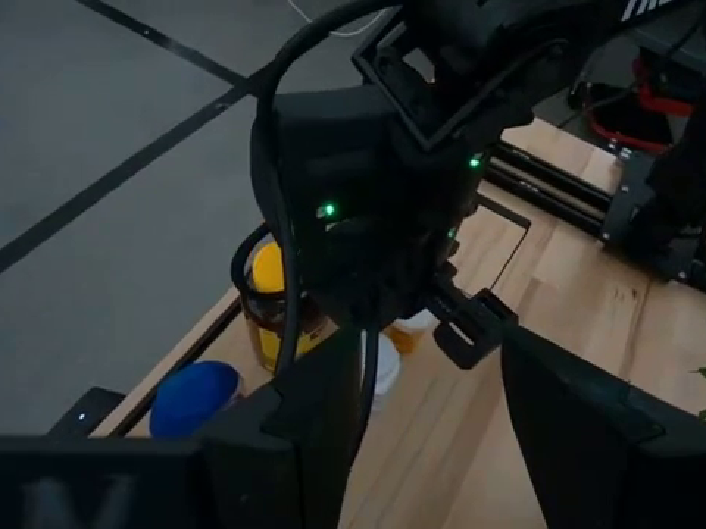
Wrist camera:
Tell me how far it is between the spot at pixel (611, 219) and the spot at pixel (152, 269).
(A) 813mm (B) 1321mm
=> (B)
Tell me the distance between the camera and the spot at pixel (152, 269).
(A) 381mm (B) 1520mm (C) 3039mm (D) 761mm
=> (B)
Let me know the depth of the spot at pixel (224, 272).
(A) 1533mm (B) 399mm (C) 782mm
=> (A)
Tell me the distance between the camera and the spot at pixel (440, 162).
(A) 222mm (B) 111mm (C) 55mm
=> (A)
Which is farther away in this picture, the spot at pixel (611, 219) or the spot at pixel (450, 191)?
(A) the spot at pixel (450, 191) (B) the spot at pixel (611, 219)
=> (B)
